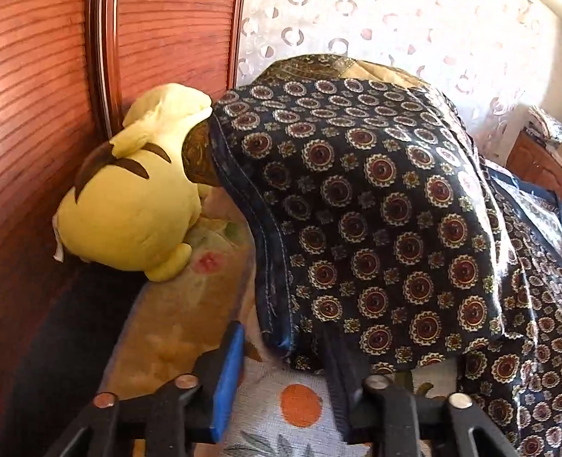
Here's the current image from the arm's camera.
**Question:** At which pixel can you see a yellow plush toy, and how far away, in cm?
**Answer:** (130, 211), 31.9 cm

